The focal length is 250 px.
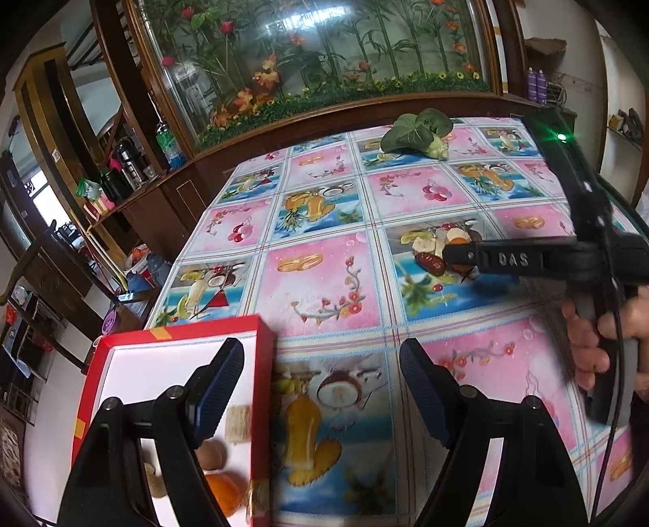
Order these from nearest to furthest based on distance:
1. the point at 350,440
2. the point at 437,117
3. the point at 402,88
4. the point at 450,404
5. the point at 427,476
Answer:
the point at 450,404 < the point at 427,476 < the point at 350,440 < the point at 437,117 < the point at 402,88

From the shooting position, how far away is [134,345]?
0.234 meters

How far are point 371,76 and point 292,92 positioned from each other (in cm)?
41.7

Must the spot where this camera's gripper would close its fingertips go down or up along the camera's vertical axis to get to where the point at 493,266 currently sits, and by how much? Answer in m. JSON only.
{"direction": "up", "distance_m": 0.040}

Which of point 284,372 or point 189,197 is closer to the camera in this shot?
point 284,372

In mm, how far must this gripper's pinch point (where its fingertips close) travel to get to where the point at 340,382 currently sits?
68

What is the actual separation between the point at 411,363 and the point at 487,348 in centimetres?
11.1

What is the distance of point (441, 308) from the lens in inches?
7.68

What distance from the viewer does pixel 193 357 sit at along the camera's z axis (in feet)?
0.689

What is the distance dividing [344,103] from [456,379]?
4.177 feet

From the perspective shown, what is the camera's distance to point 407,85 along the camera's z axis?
95.8 cm

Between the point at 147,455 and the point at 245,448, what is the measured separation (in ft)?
0.369

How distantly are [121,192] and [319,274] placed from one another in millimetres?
1642

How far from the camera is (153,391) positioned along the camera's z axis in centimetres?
19.0

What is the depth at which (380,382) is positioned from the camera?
6.65 inches

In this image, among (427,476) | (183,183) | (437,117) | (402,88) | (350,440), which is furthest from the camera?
(183,183)

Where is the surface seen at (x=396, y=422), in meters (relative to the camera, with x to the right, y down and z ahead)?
(0.051, 0.101, 0.144)

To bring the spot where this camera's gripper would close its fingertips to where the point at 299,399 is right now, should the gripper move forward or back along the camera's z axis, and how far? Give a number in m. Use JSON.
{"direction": "forward", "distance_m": 0.045}

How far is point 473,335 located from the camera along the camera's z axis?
0.556ft

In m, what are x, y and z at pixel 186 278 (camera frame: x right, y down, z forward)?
(-0.188, 0.006, 0.311)

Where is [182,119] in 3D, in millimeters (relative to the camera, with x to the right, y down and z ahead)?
(-785, -872, 1046)

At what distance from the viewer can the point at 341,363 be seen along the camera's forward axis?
0.618 ft

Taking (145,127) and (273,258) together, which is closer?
(273,258)

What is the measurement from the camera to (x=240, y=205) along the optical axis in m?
0.425

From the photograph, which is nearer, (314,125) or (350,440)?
(350,440)

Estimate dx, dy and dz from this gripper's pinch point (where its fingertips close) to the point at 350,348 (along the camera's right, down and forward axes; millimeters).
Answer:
(23, 25, 65)

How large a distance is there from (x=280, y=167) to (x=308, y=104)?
85.8cm
